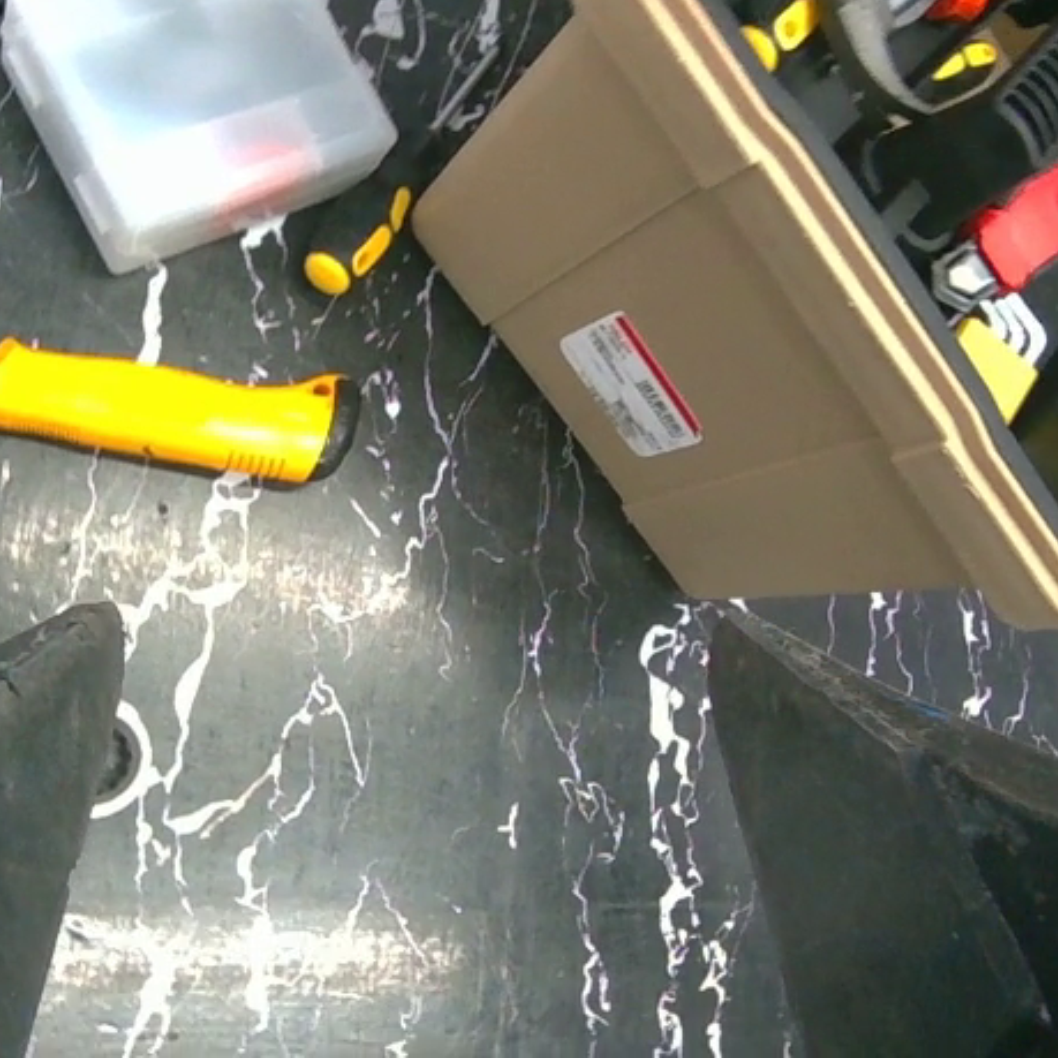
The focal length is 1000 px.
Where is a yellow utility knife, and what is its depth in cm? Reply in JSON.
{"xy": [150, 406], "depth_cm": 32.1}
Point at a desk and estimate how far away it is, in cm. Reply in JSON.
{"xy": [390, 759], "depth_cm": 35.7}
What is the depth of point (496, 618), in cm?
38.5
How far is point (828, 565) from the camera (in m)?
0.337
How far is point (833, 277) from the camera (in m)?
0.247
